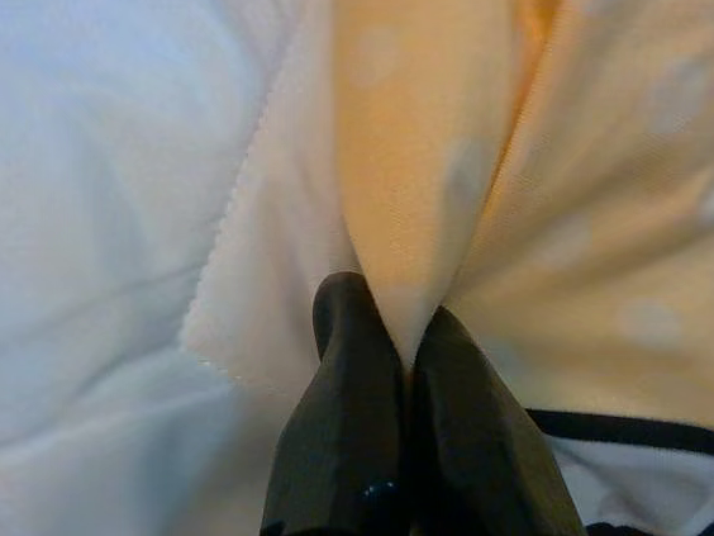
What is the distance between the camera and the spot at pixel column 604, row 51?
Answer:
about 3.3 in
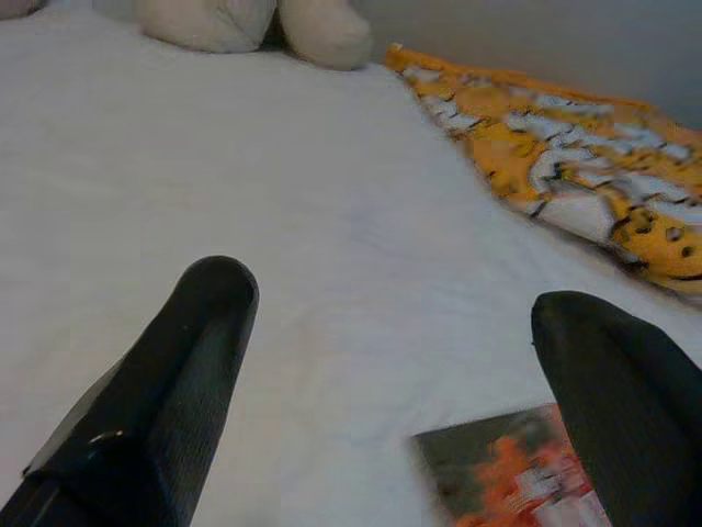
What is the distance between the camera and the spot at pixel column 56, row 331?
Answer:
about 11.2 in
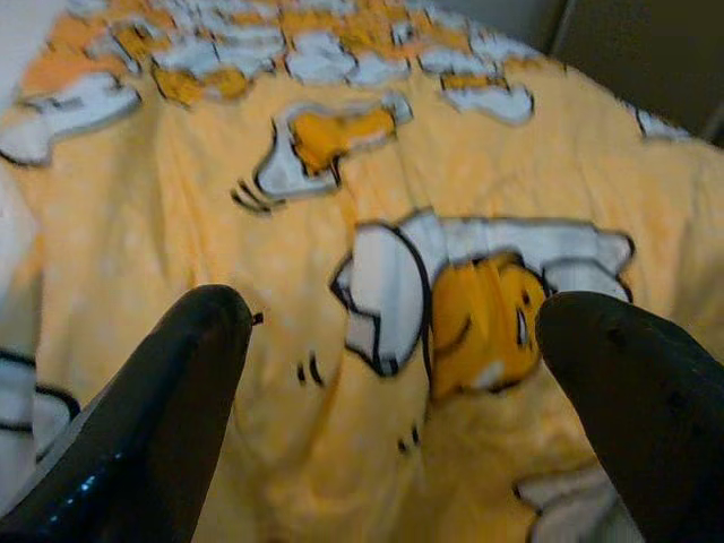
What is the distance between the camera and the spot at pixel column 166, row 149?
Answer:
about 16.3 in
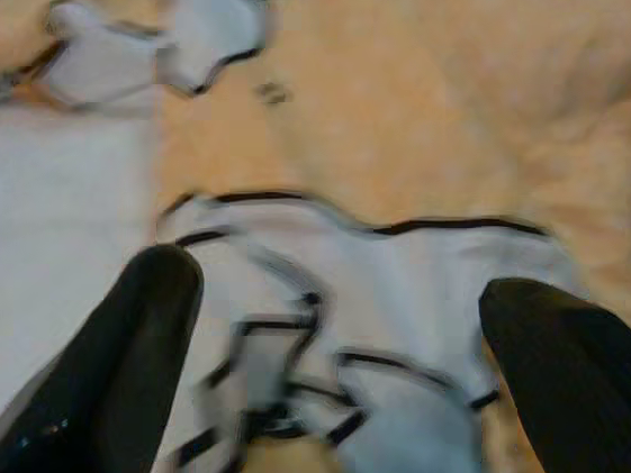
What is the distance between the camera and the spot at pixel column 622, row 70?
Answer:
about 12.0 in
